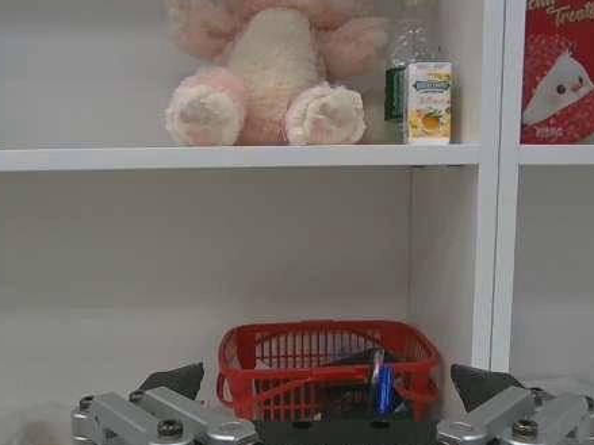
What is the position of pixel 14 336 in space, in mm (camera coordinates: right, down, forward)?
(-388, 156, 721)

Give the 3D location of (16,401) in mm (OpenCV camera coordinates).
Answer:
(-392, 250, 729)

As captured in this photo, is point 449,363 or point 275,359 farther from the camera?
point 275,359

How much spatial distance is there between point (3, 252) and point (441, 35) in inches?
24.18

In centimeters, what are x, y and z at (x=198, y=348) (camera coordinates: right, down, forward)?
(-13.8, 17.6, 73.5)

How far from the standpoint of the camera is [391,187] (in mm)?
727

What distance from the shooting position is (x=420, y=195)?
688 mm

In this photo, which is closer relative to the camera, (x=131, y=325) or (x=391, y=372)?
(x=391, y=372)

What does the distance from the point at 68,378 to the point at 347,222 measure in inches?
17.49

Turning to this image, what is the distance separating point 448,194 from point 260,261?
0.903 feet

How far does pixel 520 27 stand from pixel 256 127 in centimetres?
26.8

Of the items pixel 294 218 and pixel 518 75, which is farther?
pixel 294 218

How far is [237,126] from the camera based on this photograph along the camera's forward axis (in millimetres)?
507

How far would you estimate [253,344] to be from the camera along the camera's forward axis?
28.28 inches

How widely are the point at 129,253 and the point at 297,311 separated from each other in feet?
0.794

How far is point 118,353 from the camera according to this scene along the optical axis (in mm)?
730

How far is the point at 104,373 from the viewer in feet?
2.400

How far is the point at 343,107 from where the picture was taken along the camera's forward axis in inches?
19.45

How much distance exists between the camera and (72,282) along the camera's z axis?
717 millimetres

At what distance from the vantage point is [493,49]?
480 millimetres

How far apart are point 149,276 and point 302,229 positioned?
0.218 metres
